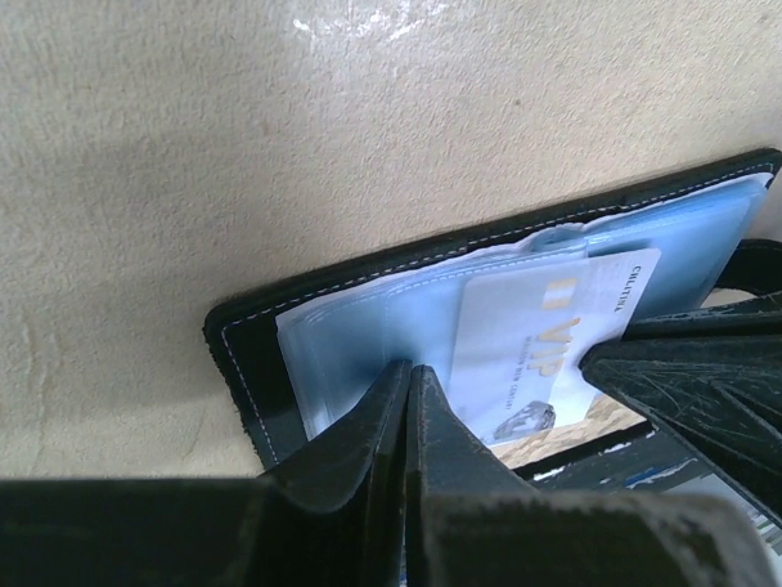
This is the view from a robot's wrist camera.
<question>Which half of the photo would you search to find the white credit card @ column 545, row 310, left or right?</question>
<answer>Right</answer>
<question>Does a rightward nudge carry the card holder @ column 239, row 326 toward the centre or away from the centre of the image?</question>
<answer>Toward the centre</answer>
